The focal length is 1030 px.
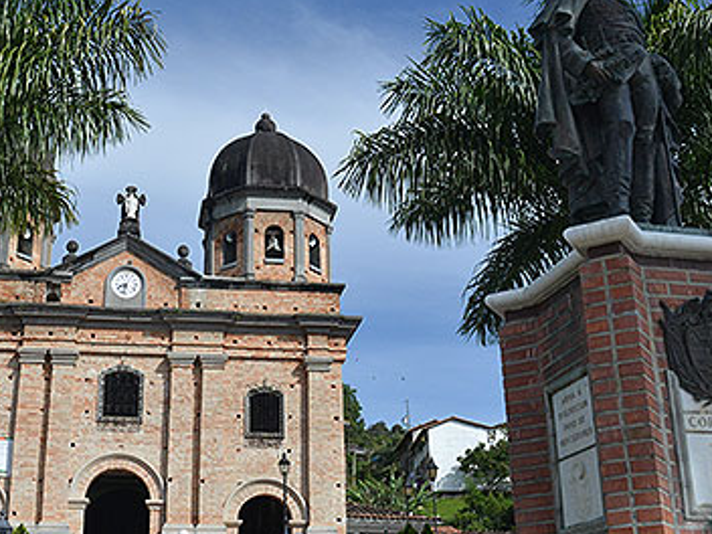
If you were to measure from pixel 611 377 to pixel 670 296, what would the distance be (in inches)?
24.8

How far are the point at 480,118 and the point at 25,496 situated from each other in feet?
56.6

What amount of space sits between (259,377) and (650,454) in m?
22.6

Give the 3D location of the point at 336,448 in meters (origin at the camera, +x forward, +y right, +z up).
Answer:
(26.51, -0.50, -4.67)

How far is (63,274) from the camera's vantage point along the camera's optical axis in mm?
27064

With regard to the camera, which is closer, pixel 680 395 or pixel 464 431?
pixel 680 395

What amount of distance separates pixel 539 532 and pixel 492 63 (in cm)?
714

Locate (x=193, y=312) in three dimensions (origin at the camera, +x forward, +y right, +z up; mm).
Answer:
(26981, -4295, -1199)

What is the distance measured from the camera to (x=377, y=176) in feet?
40.3

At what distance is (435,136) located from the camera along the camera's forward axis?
39.8 ft

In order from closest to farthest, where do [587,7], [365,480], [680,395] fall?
[680,395]
[587,7]
[365,480]

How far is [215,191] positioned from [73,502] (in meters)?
10.4

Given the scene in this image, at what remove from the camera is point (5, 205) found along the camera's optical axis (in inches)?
453

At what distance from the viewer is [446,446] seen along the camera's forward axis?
180 feet

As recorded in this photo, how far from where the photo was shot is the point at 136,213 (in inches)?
1218

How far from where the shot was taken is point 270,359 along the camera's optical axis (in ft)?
89.3

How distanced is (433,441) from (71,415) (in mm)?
31894

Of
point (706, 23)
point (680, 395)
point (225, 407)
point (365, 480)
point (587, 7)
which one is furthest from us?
point (365, 480)

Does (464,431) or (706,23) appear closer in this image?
(706,23)

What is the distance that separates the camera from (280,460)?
84.4ft

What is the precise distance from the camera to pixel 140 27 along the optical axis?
1140cm

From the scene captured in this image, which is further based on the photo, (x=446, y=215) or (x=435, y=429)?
(x=435, y=429)

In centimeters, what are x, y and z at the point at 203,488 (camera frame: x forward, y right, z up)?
(2536, -380, -553)
